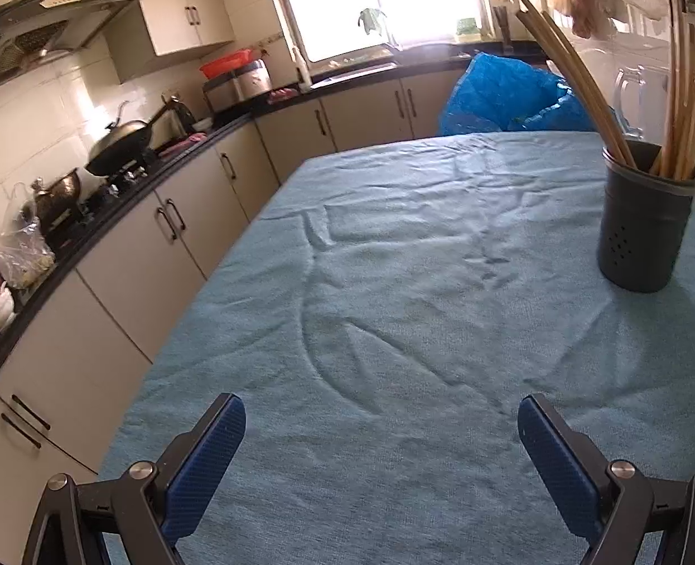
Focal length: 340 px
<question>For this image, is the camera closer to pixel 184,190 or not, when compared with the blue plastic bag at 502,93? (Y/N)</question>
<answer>N</answer>
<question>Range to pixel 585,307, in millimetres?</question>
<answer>about 206 mm</answer>
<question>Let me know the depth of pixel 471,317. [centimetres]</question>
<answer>about 23.4 cm</answer>
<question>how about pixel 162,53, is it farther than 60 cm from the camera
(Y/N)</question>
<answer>Y</answer>
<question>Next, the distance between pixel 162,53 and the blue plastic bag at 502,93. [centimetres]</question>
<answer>about 149.2 cm</answer>
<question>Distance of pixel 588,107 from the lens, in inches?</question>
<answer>about 6.5 in</answer>
